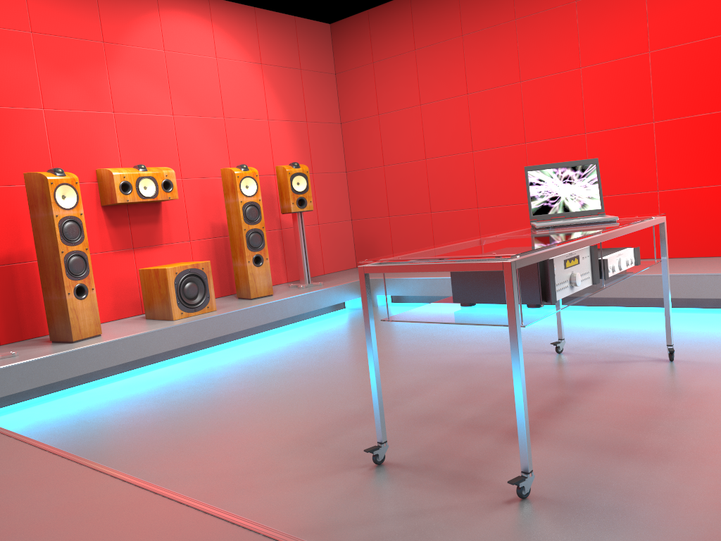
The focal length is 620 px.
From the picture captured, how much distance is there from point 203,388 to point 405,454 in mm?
1547

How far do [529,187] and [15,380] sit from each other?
9.21 ft

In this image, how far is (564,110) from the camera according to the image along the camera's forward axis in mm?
4947

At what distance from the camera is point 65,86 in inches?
169

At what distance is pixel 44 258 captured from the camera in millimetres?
3761

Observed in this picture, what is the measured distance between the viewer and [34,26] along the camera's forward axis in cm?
415

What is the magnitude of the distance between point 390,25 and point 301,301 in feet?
9.30

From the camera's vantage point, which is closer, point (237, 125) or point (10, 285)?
point (10, 285)

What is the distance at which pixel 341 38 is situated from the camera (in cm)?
627

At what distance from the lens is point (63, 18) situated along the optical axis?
4.29 meters

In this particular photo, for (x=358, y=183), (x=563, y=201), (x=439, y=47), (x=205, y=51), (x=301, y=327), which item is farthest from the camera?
(x=358, y=183)

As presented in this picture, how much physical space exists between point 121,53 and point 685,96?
4.07 metres

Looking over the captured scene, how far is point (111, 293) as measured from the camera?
14.8 ft

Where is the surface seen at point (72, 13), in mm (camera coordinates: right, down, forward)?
(-2000, -1790, 4342)

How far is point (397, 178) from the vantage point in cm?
608

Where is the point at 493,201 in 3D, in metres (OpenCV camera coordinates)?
(1.16, -0.61, 5.46)

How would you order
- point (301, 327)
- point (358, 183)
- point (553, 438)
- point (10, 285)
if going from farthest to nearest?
point (358, 183) → point (301, 327) → point (10, 285) → point (553, 438)

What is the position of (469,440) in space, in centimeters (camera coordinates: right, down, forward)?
(39, 61, 223)

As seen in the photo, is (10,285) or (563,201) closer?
(563,201)

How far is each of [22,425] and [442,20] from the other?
454 cm

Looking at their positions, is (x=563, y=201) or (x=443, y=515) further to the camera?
(x=563, y=201)

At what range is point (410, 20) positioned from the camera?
573 cm

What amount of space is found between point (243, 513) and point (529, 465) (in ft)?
2.78
